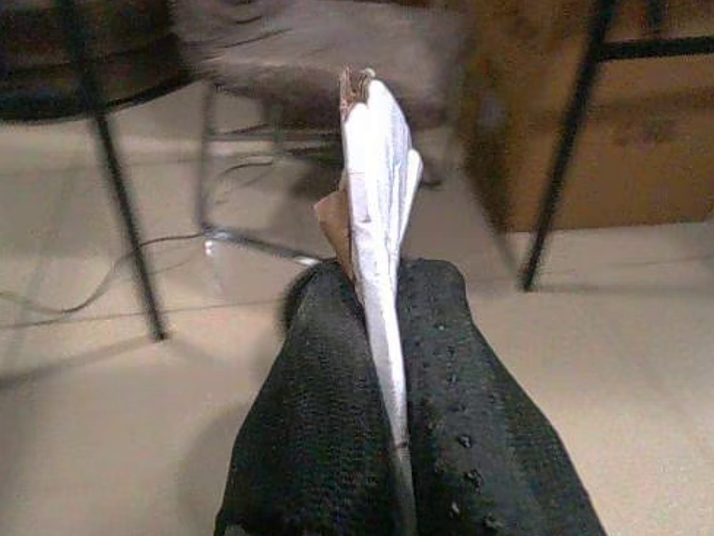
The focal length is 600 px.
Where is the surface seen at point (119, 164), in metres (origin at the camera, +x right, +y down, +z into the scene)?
(-0.348, -0.151, 0.843)

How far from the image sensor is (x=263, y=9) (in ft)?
3.93

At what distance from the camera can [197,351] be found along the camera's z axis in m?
1.09

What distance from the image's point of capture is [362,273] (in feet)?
0.25

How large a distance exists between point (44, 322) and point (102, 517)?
434 millimetres

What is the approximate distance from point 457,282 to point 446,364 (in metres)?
0.02

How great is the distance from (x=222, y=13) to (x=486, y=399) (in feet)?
3.80

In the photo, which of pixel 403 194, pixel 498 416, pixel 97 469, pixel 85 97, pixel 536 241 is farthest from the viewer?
pixel 536 241

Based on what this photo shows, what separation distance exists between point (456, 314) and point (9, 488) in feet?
3.41

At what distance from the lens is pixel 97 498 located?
889mm

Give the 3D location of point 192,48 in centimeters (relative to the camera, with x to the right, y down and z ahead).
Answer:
(-29.8, -39.5, 104.3)

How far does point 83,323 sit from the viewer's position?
1.13 m

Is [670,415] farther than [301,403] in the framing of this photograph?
Yes

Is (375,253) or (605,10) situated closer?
(375,253)

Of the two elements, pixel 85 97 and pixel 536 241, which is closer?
pixel 85 97

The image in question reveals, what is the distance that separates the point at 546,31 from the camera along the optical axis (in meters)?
1.11

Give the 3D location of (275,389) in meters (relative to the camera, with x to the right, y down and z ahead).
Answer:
(-0.010, 0.014, 0.069)

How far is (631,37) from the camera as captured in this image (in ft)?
3.47

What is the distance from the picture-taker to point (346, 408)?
0.211 feet

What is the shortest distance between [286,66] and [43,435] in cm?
74.3

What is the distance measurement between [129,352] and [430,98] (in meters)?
0.70

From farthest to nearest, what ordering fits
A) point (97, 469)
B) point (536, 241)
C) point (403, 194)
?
point (536, 241)
point (97, 469)
point (403, 194)

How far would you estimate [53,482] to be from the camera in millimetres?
900
